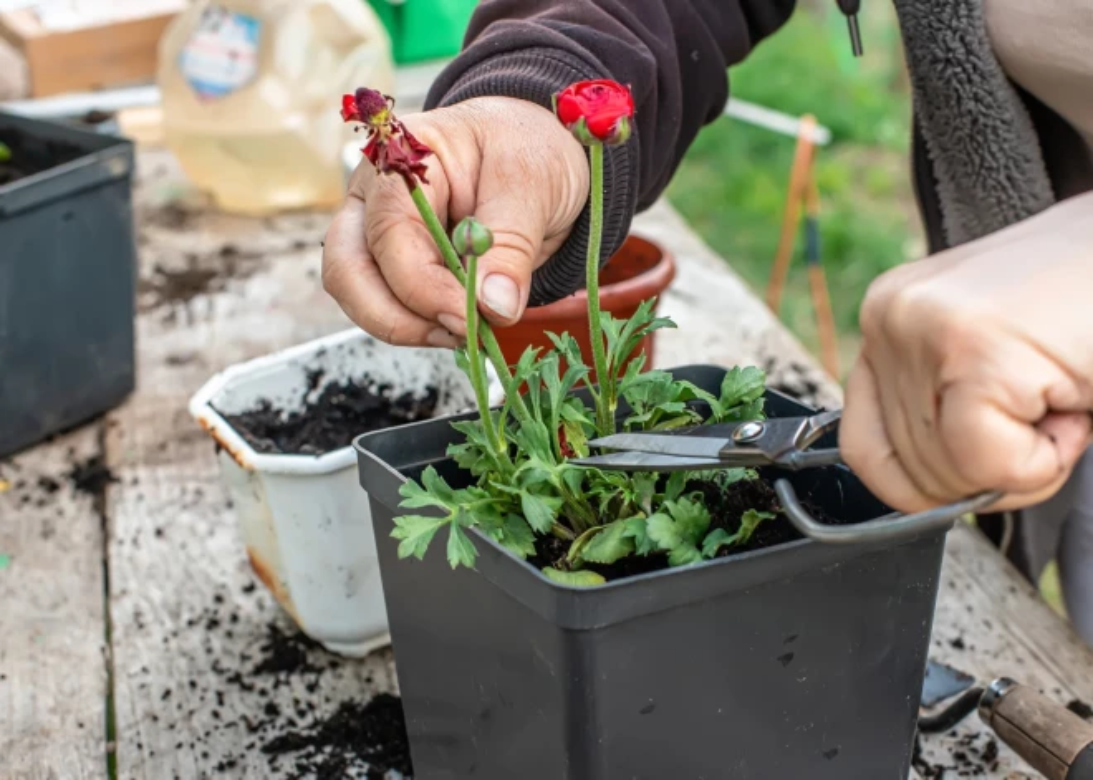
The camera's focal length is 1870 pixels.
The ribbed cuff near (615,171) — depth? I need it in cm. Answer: 76.7 centimeters
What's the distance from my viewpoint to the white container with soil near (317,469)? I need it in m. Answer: 0.791 meters
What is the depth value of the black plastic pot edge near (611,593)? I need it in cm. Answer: 57.2 centimeters
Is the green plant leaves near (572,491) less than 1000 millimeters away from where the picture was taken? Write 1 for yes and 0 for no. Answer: 1
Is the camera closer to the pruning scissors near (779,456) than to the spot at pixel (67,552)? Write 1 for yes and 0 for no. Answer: 1
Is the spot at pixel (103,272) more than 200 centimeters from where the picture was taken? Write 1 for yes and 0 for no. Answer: 0
